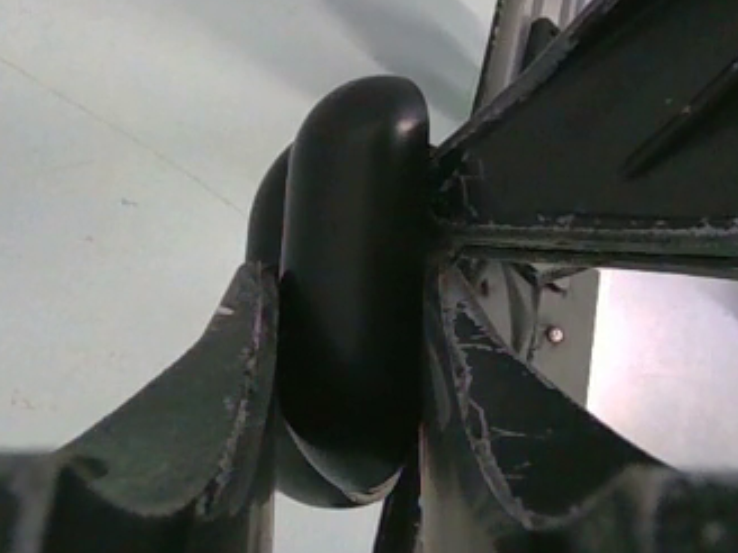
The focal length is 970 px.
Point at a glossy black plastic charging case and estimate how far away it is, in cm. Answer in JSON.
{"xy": [354, 216], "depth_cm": 14.1}
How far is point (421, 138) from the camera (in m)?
0.15
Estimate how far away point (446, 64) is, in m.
0.63
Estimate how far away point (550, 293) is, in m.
0.62
